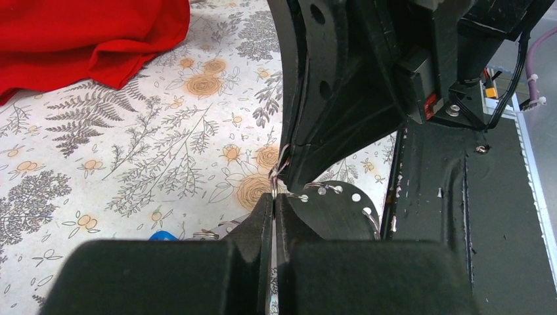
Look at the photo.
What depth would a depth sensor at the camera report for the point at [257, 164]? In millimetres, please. Roughly 274 mm.
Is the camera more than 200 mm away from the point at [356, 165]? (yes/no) Yes.
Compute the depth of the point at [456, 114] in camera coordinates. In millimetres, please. Roughly 314 mm.
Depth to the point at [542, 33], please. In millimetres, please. Roughly 440 mm.
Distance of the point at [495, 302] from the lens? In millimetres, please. Roughly 199 mm.
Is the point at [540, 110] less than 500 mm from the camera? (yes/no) Yes.
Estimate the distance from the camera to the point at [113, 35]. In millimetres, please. Roughly 362 mm.
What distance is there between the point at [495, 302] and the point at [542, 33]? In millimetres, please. Roughly 463 mm.
